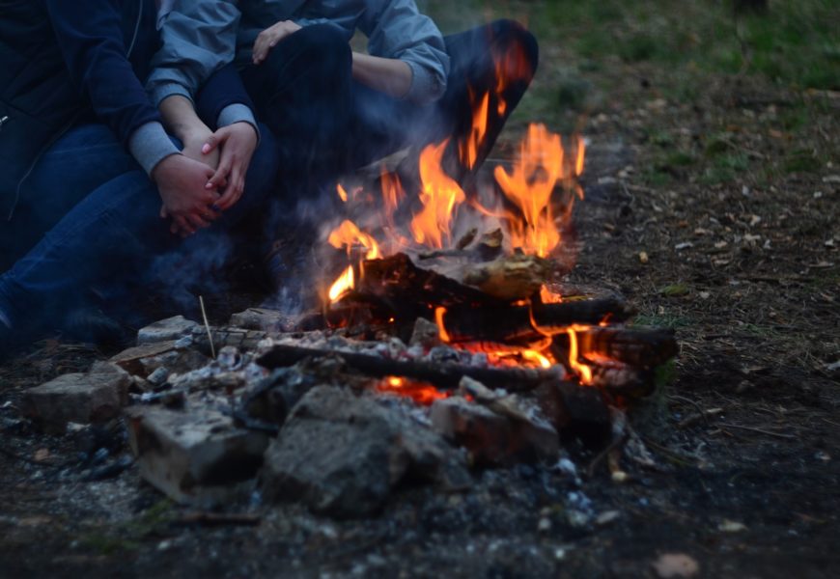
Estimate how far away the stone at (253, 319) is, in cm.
306.2
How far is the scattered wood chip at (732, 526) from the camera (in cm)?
219.1
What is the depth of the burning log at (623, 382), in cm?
256.8
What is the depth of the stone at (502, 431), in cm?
227.1
